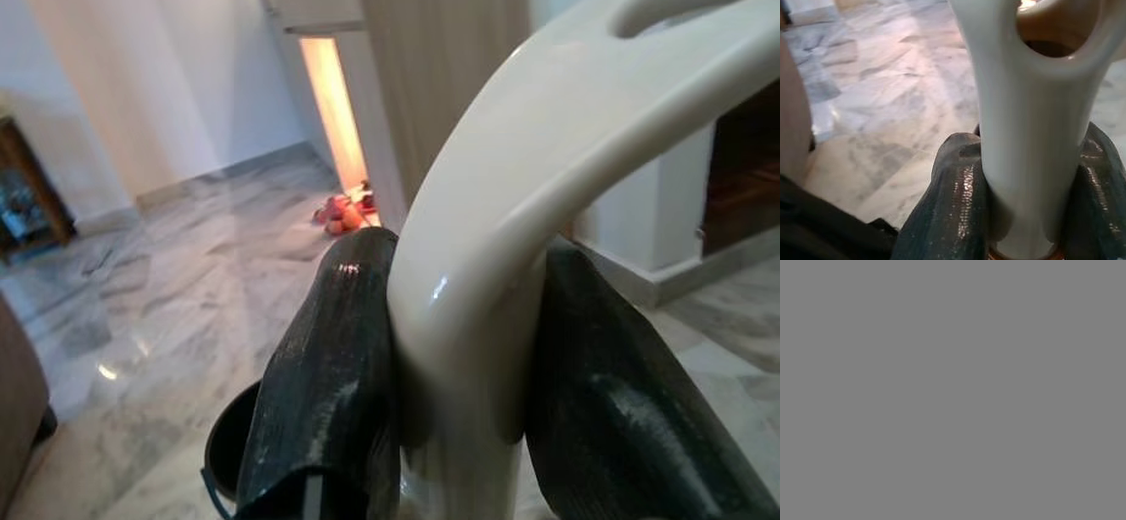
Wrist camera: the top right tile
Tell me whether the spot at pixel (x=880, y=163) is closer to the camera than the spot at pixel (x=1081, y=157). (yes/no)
No.
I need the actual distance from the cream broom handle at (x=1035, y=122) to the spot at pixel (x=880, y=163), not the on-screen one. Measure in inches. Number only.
50.9
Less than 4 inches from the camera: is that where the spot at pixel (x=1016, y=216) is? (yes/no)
Yes.
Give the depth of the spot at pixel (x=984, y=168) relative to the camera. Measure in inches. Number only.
2.9
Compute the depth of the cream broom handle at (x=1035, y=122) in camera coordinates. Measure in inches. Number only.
2.3
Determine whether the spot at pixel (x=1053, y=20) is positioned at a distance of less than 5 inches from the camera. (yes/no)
Yes.
